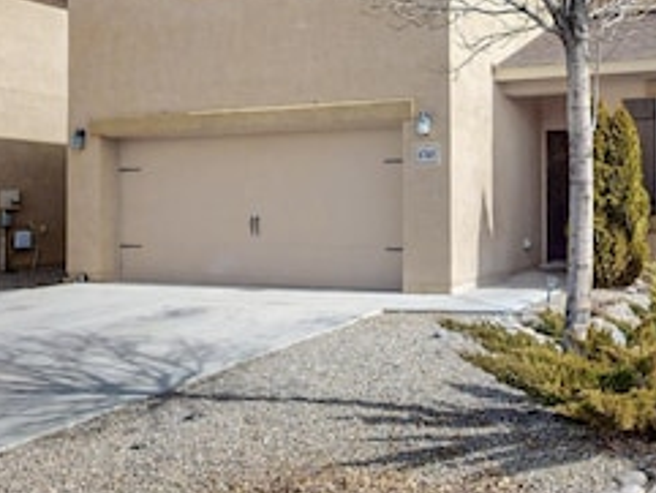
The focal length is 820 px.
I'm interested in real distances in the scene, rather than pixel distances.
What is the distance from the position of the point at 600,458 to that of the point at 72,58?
36.7 feet

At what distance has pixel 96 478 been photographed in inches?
188

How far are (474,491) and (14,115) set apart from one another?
15301 mm

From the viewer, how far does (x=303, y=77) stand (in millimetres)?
11093

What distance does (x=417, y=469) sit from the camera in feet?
14.1

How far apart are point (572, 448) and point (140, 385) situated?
358cm

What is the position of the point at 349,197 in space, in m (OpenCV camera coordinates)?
(0.35, -0.67, 11.08)

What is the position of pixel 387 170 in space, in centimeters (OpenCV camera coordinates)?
(82, -100, 1073)

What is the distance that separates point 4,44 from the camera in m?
17.0

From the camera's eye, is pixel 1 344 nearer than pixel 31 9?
Yes

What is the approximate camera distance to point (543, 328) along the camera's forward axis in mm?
5473

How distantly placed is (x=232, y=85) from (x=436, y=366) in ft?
21.4

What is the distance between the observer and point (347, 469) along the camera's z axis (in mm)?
4341

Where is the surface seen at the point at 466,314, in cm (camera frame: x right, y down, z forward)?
(150, 71, 869)

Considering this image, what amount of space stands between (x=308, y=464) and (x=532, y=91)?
8037 millimetres

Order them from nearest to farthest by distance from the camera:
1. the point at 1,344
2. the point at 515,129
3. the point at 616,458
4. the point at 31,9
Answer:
the point at 616,458, the point at 1,344, the point at 515,129, the point at 31,9

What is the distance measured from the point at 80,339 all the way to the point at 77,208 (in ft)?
15.9

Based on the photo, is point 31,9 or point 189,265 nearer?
point 189,265

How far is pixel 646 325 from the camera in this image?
5.02 m

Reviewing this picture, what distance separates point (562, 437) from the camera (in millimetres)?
4449

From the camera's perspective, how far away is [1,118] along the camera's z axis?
17.1m

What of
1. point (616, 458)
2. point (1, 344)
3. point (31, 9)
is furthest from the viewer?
point (31, 9)

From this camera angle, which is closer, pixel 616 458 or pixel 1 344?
pixel 616 458
